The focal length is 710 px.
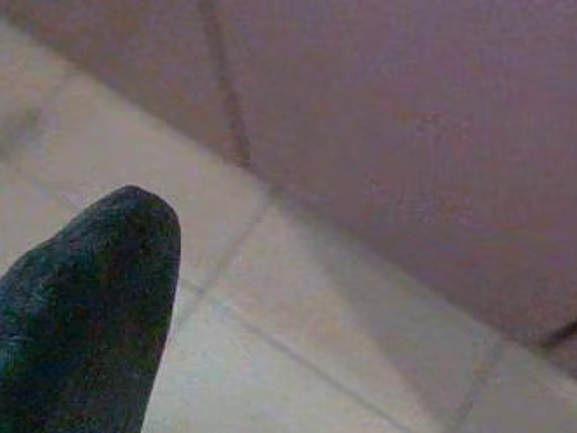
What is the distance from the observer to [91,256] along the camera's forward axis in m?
0.078

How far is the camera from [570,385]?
0.728m

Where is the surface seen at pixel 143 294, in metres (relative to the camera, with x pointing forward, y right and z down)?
(0.089, -0.018, 0.009)

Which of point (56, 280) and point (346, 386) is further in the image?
point (346, 386)

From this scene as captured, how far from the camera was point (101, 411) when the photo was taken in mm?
77

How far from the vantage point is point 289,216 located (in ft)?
2.694

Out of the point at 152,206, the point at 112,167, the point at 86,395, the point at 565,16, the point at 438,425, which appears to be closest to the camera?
the point at 86,395

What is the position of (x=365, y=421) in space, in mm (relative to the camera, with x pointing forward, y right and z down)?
(739, 82, 214)

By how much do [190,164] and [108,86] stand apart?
15.3cm

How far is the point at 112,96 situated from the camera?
2.947 feet

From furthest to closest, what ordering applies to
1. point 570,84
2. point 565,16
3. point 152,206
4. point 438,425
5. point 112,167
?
point 112,167
point 438,425
point 570,84
point 565,16
point 152,206

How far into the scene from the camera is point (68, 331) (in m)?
0.069

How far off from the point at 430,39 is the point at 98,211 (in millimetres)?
300

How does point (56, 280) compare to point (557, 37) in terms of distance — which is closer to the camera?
point (56, 280)

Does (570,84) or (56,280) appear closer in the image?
(56,280)

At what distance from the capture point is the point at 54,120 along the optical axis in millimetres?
895

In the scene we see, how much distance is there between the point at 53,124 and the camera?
0.895 meters

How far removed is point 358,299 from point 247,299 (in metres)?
0.124

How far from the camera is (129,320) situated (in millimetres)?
84

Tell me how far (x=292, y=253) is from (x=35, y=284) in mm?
736

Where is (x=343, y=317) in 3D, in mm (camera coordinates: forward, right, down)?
(778, 62, 110)
